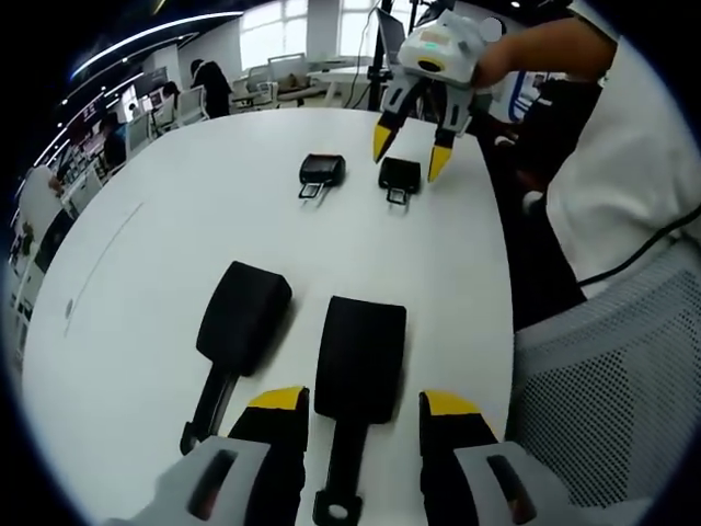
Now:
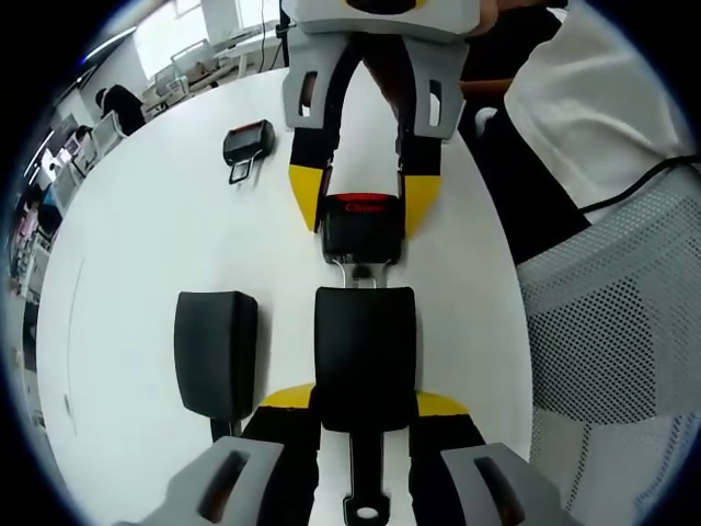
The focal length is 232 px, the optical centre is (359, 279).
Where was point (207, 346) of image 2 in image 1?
[240, 308]
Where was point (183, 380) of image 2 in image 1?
[205, 327]
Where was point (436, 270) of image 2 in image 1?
[445, 315]
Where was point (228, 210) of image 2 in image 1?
[290, 217]
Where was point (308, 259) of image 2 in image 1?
[344, 273]
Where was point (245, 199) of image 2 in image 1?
[307, 215]
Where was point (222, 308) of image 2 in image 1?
[266, 284]
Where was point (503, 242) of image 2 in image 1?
[510, 309]
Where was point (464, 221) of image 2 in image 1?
[480, 284]
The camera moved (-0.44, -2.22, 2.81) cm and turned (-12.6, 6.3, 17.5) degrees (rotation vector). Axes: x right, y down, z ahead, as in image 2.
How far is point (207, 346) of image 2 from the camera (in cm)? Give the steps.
Same point in image 1: (240, 308)
Lens distortion: too large to triangulate
Estimated depth: about 10.2 cm
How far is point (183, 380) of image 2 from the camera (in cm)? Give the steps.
Same point in image 1: (205, 327)
Lens distortion: too large to triangulate
Estimated depth: about 9.6 cm
